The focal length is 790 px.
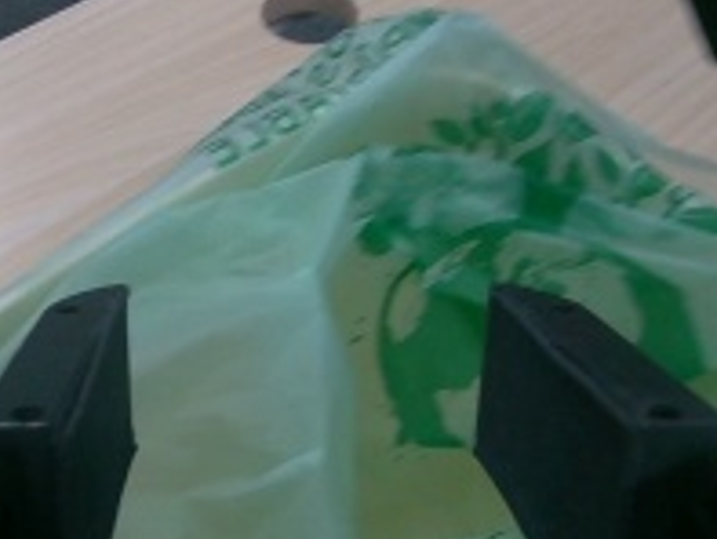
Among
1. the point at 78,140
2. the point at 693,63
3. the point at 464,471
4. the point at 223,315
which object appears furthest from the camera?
the point at 693,63

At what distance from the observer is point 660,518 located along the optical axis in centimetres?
7.6

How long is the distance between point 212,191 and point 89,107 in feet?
0.79

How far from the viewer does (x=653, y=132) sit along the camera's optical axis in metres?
0.38

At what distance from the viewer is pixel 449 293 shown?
0.17 m

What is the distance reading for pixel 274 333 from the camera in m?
0.14

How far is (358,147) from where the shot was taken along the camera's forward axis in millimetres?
165

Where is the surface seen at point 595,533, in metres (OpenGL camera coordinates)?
(0.022, -0.026, -0.079)

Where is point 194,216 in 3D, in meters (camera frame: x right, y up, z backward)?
(-0.030, 0.010, -0.143)

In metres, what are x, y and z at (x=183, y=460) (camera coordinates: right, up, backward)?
(-0.028, -0.030, -0.122)

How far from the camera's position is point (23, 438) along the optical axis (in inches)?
2.61

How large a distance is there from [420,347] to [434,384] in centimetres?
1.0

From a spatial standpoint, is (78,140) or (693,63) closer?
(78,140)

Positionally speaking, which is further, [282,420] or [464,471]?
[464,471]

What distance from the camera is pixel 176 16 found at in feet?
1.31

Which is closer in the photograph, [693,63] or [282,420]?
[282,420]

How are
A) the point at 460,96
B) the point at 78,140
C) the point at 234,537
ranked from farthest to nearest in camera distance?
1. the point at 78,140
2. the point at 460,96
3. the point at 234,537

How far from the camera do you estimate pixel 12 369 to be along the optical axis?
0.08 meters

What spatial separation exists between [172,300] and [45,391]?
6.5 centimetres

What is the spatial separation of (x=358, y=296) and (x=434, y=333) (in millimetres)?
20

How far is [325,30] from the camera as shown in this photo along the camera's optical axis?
0.42 m

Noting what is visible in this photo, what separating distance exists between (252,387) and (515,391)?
55 mm

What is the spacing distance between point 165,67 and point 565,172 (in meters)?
0.27
